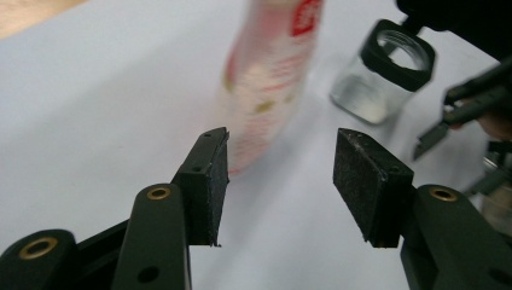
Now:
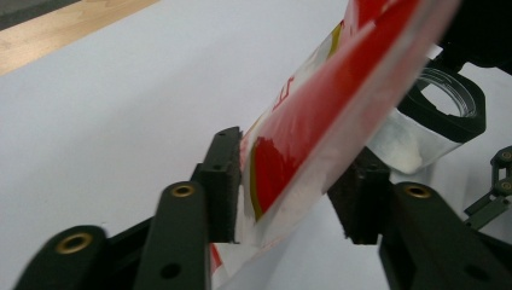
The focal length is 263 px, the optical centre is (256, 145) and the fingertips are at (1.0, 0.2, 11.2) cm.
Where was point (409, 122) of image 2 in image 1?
[375, 77]
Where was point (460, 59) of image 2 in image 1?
[418, 23]
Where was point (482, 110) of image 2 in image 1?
[432, 65]
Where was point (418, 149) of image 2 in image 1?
[385, 103]
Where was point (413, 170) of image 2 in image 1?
[379, 120]
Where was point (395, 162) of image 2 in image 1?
[364, 114]
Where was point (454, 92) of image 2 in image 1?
[413, 51]
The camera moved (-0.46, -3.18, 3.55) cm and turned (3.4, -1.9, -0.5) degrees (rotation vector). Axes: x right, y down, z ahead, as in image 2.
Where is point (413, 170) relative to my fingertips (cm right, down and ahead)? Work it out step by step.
Same point in image 1: (379, 120)
Lens distortion: small
With the camera's turn undone = (379, 120) rotated by (-3.4, 1.9, 0.5) degrees = (389, 137)
Parallax in y = 137 - 170 = -33 px
Pixels from centre = 137 - 145 = -8 px
Depth = (focal length * move down - pixels from centre * move ahead) / parallax = (263 * (-3.18) - (-8) * 3.55) / (-33) = (-836.34 - (-28.4)) / (-33) = -807.94 / (-33) = 24.5 cm
Right of the camera: about 14.8 cm
Down from the camera: about 2.4 cm
From the fingertips = (right, down, depth) - fingertips = (14.8, 2.4, 24.5) - (1.0, 0.2, 11.2) = (13.8, 2.2, 13.3) cm
Would closing now pinch that exact spot? no
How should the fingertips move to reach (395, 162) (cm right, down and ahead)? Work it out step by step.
Same point in image 1: (364, 114)
Lens distortion: small
With the camera's turn undone = (364, 114) rotated by (-3.4, 1.9, 0.5) degrees = (374, 130)
Parallax in y = 130 - 162 = -32 px
Pixels from centre = 130 - 145 = -15 px
Depth = (focal length * move down - pixels from centre * move ahead) / parallax = (263 * (-3.18) - (-15) * 3.55) / (-32) = (-836.34 - (-53.25)) / (-32) = -783.09 / (-32) = 24.5 cm
Right of the camera: about 13.1 cm
Down from the camera: about 1.6 cm
From the fingertips = (right, down, depth) - fingertips = (13.1, 1.6, 24.5) - (1.0, 0.2, 11.2) = (12.1, 1.4, 13.3) cm
Would closing now pinch that exact spot? no
